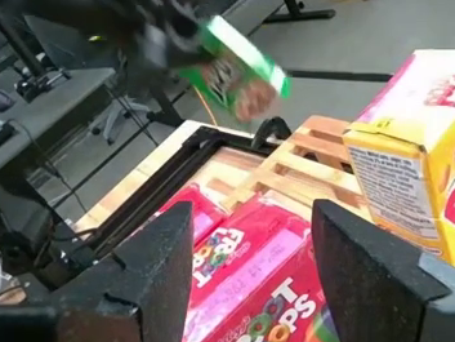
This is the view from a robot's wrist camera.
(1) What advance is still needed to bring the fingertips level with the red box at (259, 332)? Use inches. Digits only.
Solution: 1.1
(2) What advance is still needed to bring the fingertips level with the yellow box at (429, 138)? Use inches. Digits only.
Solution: 2.4
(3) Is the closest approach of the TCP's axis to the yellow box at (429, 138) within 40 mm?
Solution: Nope
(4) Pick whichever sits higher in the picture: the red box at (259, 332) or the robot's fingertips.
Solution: The robot's fingertips
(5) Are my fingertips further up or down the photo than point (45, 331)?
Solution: Up
